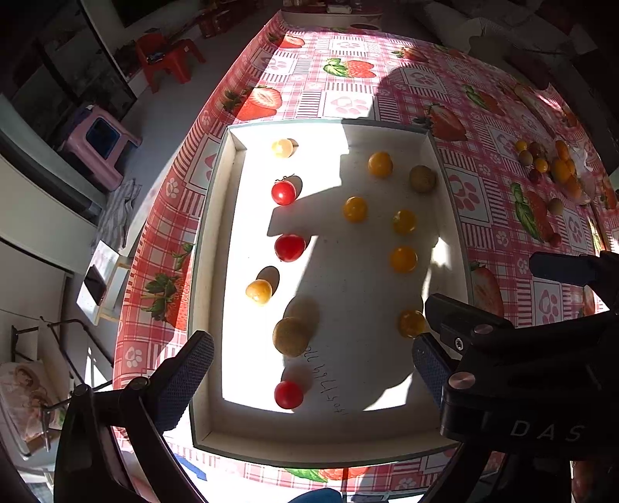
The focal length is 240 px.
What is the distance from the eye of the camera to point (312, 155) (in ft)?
0.74

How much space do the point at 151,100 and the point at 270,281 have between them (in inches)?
78.82

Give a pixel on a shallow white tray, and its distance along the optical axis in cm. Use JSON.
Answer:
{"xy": [211, 240], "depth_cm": 19.0}

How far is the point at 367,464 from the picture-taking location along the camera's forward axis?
0.388 feet

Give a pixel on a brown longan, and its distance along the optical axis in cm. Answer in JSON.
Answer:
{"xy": [290, 337], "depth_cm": 15.8}

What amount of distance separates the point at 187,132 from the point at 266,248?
1.26 m

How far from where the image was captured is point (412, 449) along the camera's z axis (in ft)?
0.41

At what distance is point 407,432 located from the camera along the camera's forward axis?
151 millimetres

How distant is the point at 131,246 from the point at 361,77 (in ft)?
3.47

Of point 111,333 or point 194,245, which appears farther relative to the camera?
point 111,333

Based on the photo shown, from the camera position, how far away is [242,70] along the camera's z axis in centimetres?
25.0

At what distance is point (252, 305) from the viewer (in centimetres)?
18.6

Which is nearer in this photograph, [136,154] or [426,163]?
[426,163]

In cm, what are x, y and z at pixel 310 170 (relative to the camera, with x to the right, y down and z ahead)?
(-0.1, -9.2, 22.1)

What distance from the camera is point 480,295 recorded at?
0.18 metres

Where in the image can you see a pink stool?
(99, 143)

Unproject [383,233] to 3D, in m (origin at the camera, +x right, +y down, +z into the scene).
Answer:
(0.063, -0.027, 0.199)

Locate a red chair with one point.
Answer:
(166, 58)

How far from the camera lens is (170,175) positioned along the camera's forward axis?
174 mm

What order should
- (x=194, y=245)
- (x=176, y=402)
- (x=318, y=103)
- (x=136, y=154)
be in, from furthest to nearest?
(x=136, y=154), (x=318, y=103), (x=194, y=245), (x=176, y=402)

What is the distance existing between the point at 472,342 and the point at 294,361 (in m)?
0.14
